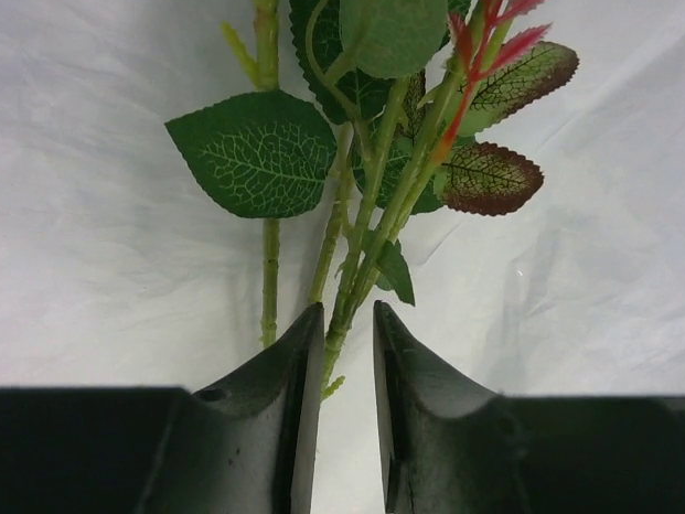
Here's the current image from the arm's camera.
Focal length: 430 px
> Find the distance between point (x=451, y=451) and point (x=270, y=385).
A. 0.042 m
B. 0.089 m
A
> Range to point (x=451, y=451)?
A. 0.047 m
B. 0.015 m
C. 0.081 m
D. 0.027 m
A
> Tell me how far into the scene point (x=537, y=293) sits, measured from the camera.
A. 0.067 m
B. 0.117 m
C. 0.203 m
C
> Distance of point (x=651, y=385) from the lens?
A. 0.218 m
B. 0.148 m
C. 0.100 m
A
